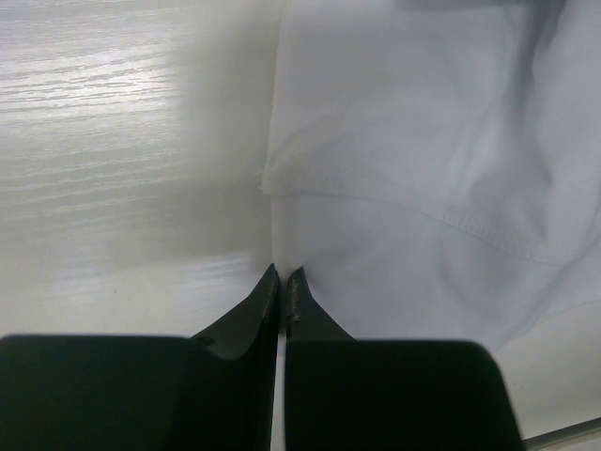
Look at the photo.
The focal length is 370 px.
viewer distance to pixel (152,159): 14.7 centimeters
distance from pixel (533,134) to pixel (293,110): 10.9 centimeters
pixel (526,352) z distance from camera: 24.1 centimeters
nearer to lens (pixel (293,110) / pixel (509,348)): pixel (293,110)
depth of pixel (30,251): 14.9 centimeters
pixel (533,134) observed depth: 16.3 centimeters
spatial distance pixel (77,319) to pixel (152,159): 8.2 centimeters
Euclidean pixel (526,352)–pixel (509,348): 1.8 centimeters
